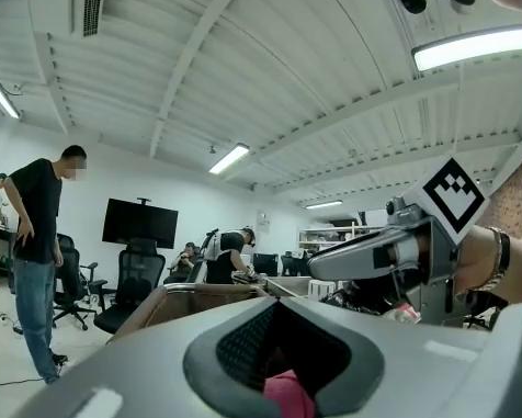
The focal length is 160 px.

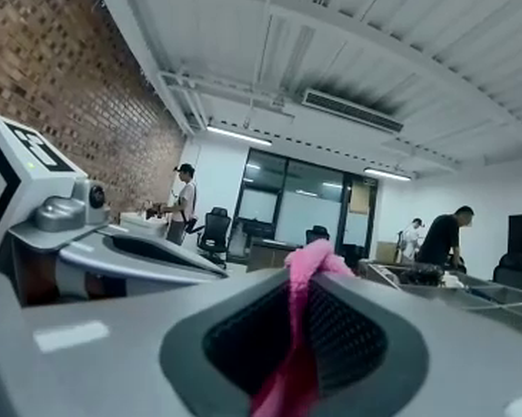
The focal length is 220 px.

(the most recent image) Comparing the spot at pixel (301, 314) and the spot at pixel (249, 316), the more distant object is the spot at pixel (301, 314).
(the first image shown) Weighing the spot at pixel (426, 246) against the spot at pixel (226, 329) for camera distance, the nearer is the spot at pixel (226, 329).
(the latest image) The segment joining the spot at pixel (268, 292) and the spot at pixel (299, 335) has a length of 1.5 inches.
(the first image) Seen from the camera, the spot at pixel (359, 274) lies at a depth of 5.8 inches.
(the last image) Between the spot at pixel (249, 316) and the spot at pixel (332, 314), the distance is 1.3 inches.
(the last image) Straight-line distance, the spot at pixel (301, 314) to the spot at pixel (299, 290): 0.5 inches.
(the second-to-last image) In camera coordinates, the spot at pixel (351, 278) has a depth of 6.0 inches.
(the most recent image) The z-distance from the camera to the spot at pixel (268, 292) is 3.6 inches.
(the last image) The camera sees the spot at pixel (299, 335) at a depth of 4.3 inches.
